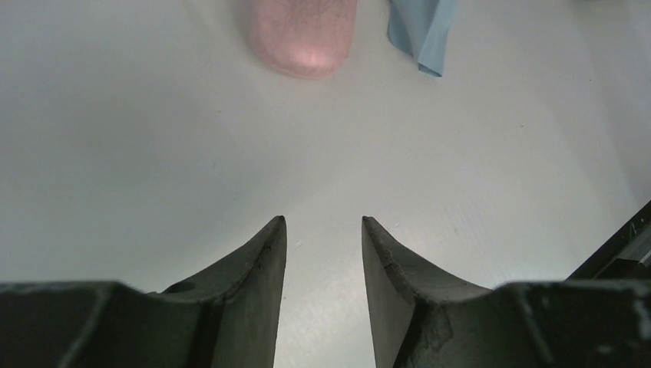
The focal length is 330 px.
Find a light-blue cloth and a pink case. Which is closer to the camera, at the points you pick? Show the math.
Light-blue cloth: at (421, 17), depth ≈ 22.8 cm
Pink case: at (304, 28), depth ≈ 20.3 cm
Depths: 20.3 < 22.8
Answer: pink case
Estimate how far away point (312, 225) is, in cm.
21.9
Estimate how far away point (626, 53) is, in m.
0.319
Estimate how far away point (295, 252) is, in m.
0.215
